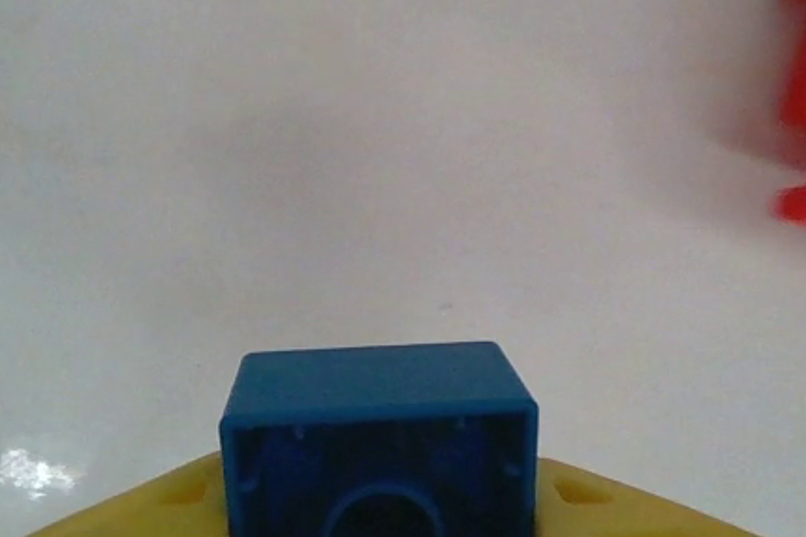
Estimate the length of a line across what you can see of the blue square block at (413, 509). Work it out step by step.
Real size ≈ 3.1 cm
Endpoints: (228, 509), (532, 509)
Apparent size = 532 - 228 = 304 px
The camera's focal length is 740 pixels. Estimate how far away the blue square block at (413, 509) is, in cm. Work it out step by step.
Depth = focal length * real size / apparent size = 740 * 3.1 / 304 = 7.5 cm
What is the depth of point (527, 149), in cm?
16.1
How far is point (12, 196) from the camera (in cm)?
14.6
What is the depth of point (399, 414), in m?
0.074
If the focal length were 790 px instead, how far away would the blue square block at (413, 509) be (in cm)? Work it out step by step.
Depth = focal length * real size / apparent size = 790 * 3.1 / 304 = 8.1 cm
